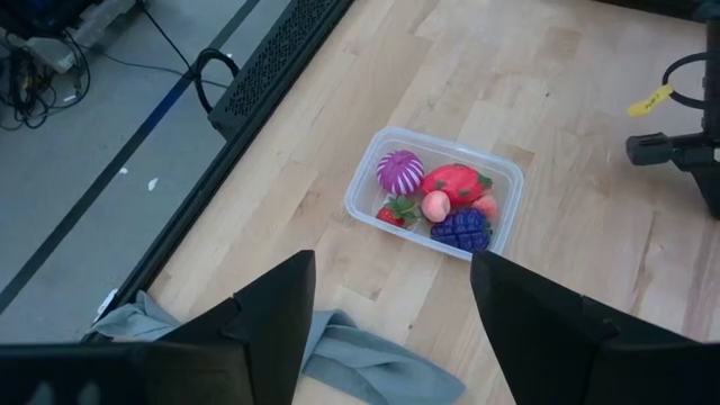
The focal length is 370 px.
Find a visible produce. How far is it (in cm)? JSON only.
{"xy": [453, 179], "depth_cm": 39.6}
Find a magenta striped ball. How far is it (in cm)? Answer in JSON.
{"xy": [401, 173], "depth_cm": 41.5}
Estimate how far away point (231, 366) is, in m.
0.054
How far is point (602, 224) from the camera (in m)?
0.405
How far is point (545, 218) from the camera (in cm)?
41.5
